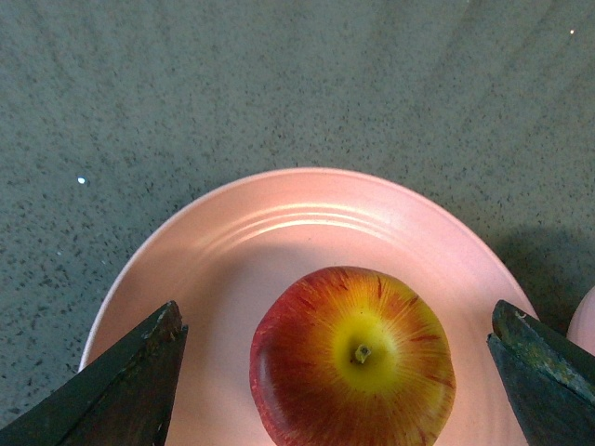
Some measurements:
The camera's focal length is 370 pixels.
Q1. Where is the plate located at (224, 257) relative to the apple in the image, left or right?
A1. Left.

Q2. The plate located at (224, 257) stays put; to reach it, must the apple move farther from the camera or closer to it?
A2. Farther.

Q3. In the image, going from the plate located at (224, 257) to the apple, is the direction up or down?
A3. Down.

